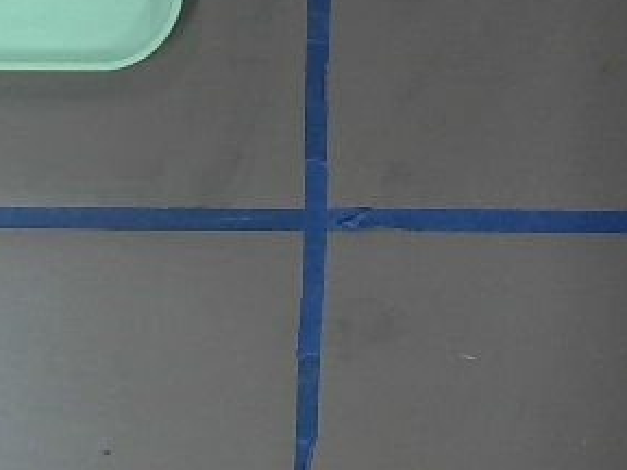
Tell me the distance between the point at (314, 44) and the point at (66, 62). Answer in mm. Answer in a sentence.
The segment joining the point at (314, 44) and the point at (66, 62) has a length of 106 mm.

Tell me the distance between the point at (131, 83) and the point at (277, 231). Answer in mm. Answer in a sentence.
The segment joining the point at (131, 83) and the point at (277, 231) has a length of 90 mm.

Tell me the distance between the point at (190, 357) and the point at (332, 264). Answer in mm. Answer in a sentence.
The segment joining the point at (190, 357) and the point at (332, 264) has a length of 76 mm.

